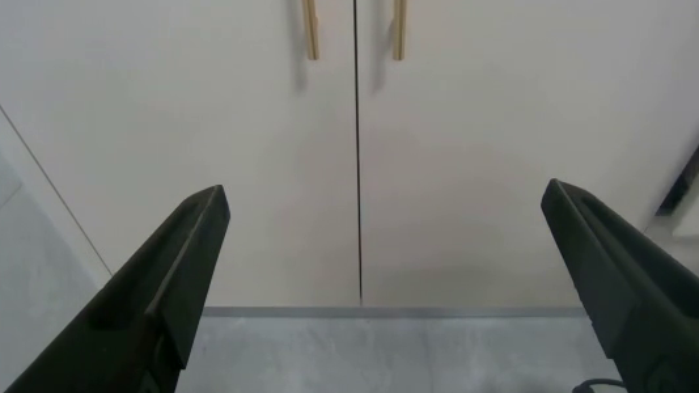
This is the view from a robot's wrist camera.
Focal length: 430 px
I need to know which of the surface at (279, 135) and the surface at (363, 240) is farther from the camera.
surface at (363, 240)
How far is the surface at (431, 298) from where the picture was taken? Report lengths in meters. Leave out the unit.
0.663
Need depth of the surface at (169, 153) from the camera. Report lengths in meters. Leave out the unit.
0.482
